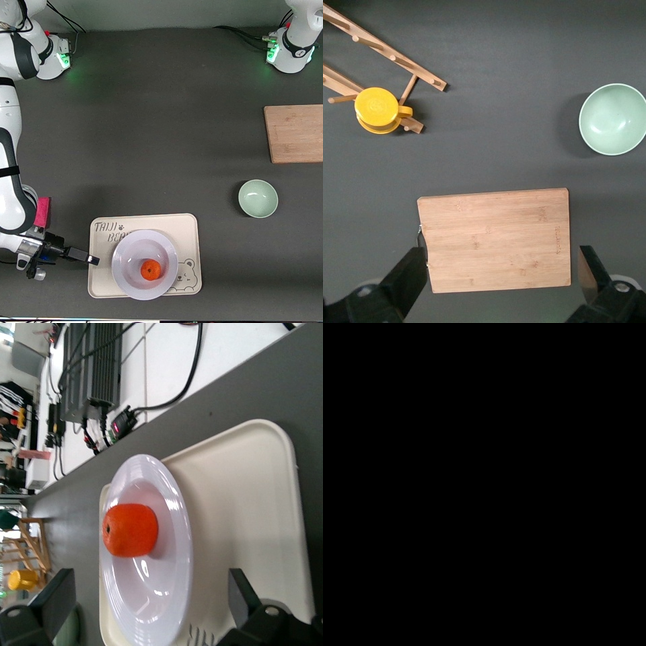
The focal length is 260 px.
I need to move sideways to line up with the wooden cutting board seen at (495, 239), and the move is 4.4 centimetres to the left.
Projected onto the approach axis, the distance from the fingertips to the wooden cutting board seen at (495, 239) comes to 41.1 centimetres.
